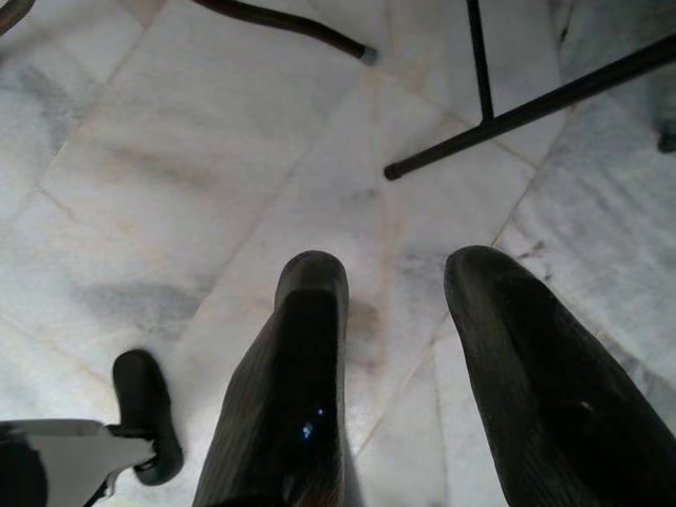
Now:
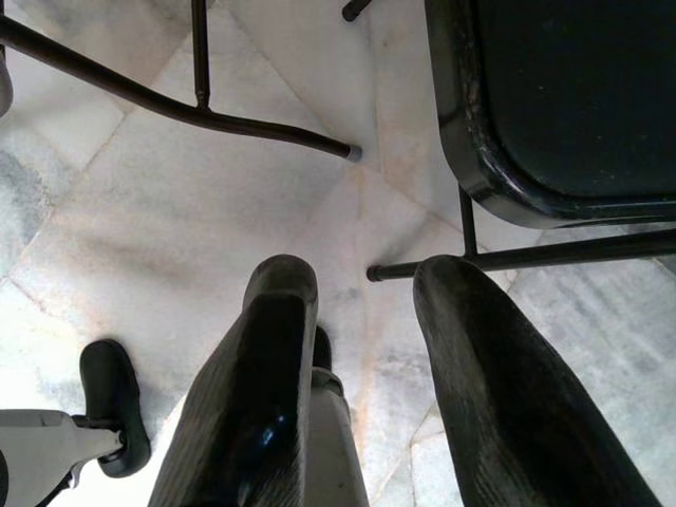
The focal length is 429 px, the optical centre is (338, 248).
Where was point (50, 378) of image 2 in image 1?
[79, 282]
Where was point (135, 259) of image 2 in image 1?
[158, 165]
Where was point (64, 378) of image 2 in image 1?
[93, 282]
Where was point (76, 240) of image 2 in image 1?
[101, 149]
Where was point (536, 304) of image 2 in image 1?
[556, 201]
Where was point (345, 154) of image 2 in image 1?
[361, 54]
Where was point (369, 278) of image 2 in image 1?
[386, 177]
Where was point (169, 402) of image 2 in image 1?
[193, 303]
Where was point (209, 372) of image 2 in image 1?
on the gripper
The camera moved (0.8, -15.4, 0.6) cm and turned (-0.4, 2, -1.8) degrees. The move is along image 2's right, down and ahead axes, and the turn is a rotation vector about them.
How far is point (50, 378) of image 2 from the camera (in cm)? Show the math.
Same point in image 1: (79, 282)
Lens distortion: small
With the camera's turn undone = (79, 282) rotated by (0.4, -2, 1.8) degrees = (57, 271)
Parallax in y = 271 − 378 = -107 px
Pixels from centre = 271 − 248 = 23 px
Depth = (focal length × move down − pixels from centre × move ahead) ÷ parallax = (429 × (-15.4) − 23 × 0.6) ÷ (-107) = (-6606.6 − 13.8) ÷ (-107) = -6620.4 ÷ (-107) = 61.9 cm
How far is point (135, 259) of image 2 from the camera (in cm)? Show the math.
Same point in image 1: (158, 165)
Lens distortion: small
With the camera's turn undone = (158, 165) rotated by (0.4, -2, 1.8) degrees = (143, 155)
Parallax in y = 155 − 259 = -104 px
Pixels from centre = 155 − 248 = -93 px
Depth = (focal length × move down − pixels from centre × move ahead) ÷ parallax = (429 × (-15.4) − (-93) × 0.6) ÷ (-104) = (-6606.6 − (-55.8)) ÷ (-104) = -6550.8 ÷ (-104) = 63.0 cm
